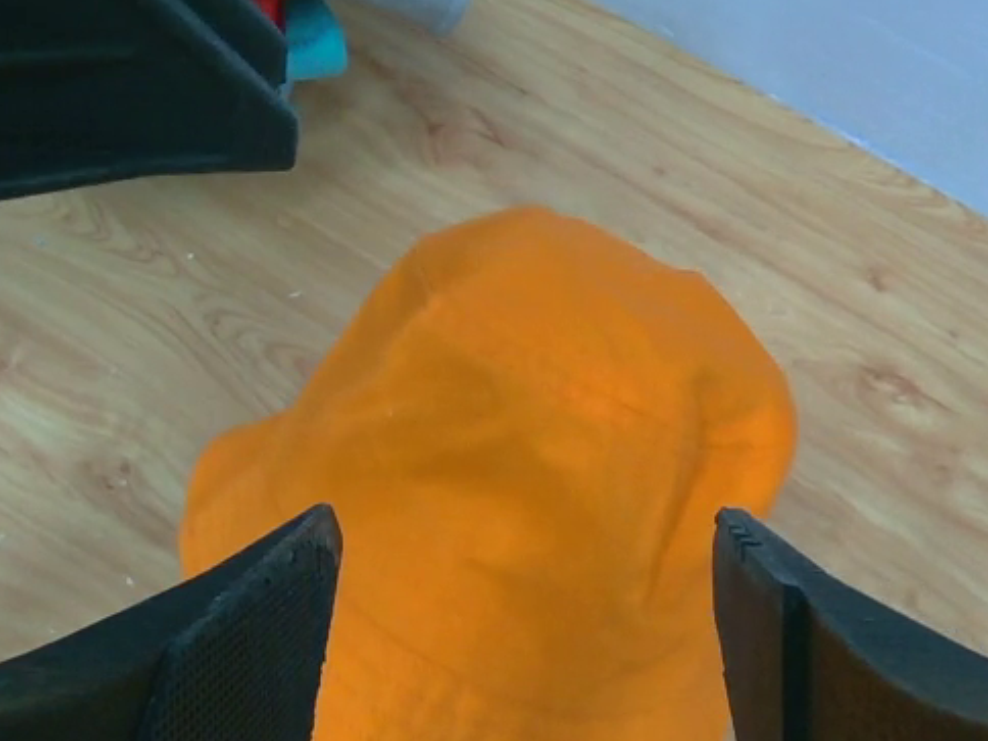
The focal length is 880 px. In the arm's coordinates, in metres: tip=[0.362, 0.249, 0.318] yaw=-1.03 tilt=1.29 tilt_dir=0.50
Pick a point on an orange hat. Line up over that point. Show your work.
Orange hat: pixel (537, 415)
Where the gripper would land: (499, 624)
Offset right in the picture ≈ 0.006 m
Offset up in the picture ≈ 0.045 m
Picture right, in the arm's axes = (cos(yaw), sin(yaw)) = (cos(-1.03), sin(-1.03)) = (0.515, -0.857)
Picture up, in the arm's axes = (-sin(yaw), cos(yaw)) = (0.857, 0.515)
Move = offset right × picture right + offset up × picture up = 0.006 × (0.515, -0.857) + 0.045 × (0.857, 0.515) = (0.042, 0.018) m
New position = tip + move = (0.362, 0.249) + (0.042, 0.018) = (0.404, 0.267) m
Length of the move = √(0.042² + 0.018²) = 0.046 m
Lined up to begin with (within 0.02 m)? 0.046 ≥ 0.02, so no
